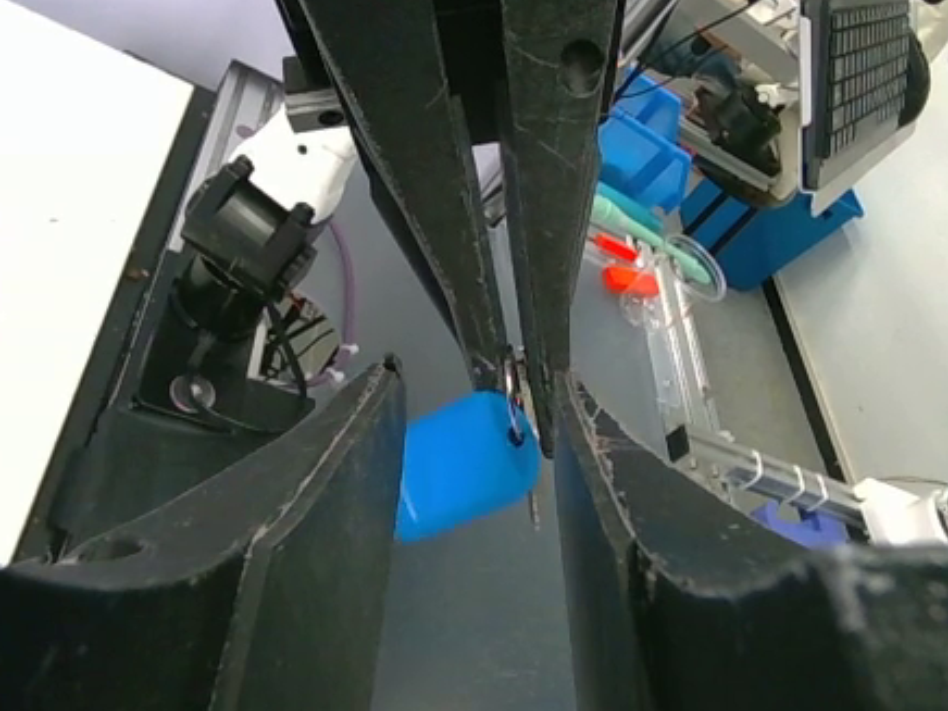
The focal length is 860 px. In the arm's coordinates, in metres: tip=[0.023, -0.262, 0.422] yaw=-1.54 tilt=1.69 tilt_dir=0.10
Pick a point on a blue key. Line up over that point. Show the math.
Blue key: pixel (455, 472)
Where the gripper would land: (427, 430)
Error right in the picture ~ 0.007 m
Error up in the picture ~ -0.006 m
Picture right, in the arm's axes = (cos(yaw), sin(yaw)) = (cos(-1.54), sin(-1.54)) = (0.031, -1.000)
Picture up, in the arm's axes = (-sin(yaw), cos(yaw)) = (1.000, 0.031)
Move = error right * picture right + error up * picture up = 0.007 * (0.031, -1.000) + (-0.006) * (1.000, 0.031) = (-0.006, -0.007) m
Target = tip + move = (0.023, -0.262) + (-0.006, -0.007) = (0.017, -0.269) m
Length of the move = sqrt((-0.006)**2 + (-0.007)**2) = 0.009 m
Lined up already (within 0.02 m)? 0.009 < 0.02, so yes
